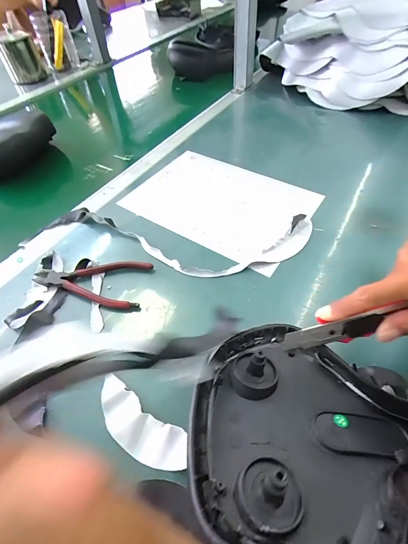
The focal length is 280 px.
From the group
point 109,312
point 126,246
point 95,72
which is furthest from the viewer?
point 95,72

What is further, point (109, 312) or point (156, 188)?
point (156, 188)

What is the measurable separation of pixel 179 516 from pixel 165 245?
307mm

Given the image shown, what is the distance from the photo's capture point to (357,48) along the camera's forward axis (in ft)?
2.10

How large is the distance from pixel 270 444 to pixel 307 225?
1.059 ft

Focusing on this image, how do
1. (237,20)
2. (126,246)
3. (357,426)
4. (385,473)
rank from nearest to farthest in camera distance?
(385,473)
(357,426)
(126,246)
(237,20)

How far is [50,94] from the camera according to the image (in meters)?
1.00

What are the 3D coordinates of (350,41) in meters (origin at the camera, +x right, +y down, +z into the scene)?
(0.333, -0.524, 0.643)

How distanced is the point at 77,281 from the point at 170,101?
81.7 centimetres

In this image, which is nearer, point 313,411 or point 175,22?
point 313,411

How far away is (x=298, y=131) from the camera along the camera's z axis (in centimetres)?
75.4

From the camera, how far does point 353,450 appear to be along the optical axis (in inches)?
8.04

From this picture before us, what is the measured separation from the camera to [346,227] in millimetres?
435

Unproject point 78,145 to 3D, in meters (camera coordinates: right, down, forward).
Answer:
(-0.543, -0.549, 1.228)

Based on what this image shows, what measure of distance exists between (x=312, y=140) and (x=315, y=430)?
719 millimetres

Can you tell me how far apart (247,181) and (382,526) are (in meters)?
0.47

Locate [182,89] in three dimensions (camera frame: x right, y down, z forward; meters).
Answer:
(-0.067, -0.586, 0.908)

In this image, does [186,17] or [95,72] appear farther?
[186,17]

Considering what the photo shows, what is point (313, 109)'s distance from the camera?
73.3cm

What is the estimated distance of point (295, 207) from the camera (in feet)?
1.53

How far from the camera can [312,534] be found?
16.2 centimetres

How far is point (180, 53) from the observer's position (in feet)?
2.78

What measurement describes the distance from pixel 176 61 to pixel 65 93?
1.520ft
